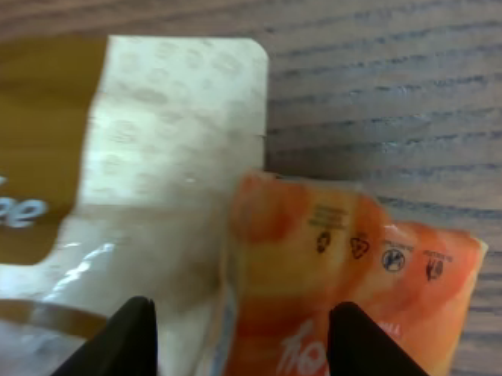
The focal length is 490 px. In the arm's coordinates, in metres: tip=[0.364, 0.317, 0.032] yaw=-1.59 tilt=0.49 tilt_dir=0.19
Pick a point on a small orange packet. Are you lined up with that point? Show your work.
Small orange packet: pixel (323, 252)
Spot straight below the gripper: (247, 323)
Offset right in the image ≈ 0.015 m
Offset up in the image ≈ 0.013 m
Image right, in the arm's axes = (cos(yaw), sin(yaw)) = (cos(-1.59), sin(-1.59)) = (-0.019, -1.000)
Image up, in the arm's axes = (-sin(yaw), cos(yaw)) = (1.000, -0.019)
Move = offset right · image right + offset up · image up = 0.015 · (-0.019, -1.000) + 0.013 · (1.000, -0.019) = (0.013, -0.015) m
New position = tip + move = (0.364, 0.317) + (0.013, -0.015) = (0.377, 0.302) m
Length of the move = √(0.013² + (-0.015)²) = 0.01985 m
Lined up (within 0.02 m)? 0.01985 < 0.02, so yes
